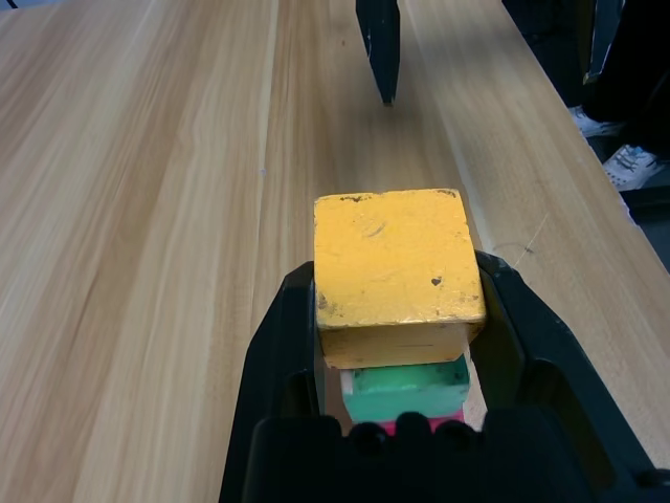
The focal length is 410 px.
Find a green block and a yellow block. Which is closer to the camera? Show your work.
Green block: pixel (378, 393), depth ≈ 12.6 cm
Yellow block: pixel (401, 298), depth ≈ 9.9 cm
Depths: 9.9 < 12.6
Closer to the camera: yellow block
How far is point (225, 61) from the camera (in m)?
0.403
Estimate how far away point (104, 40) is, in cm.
46.4
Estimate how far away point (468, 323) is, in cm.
9.8
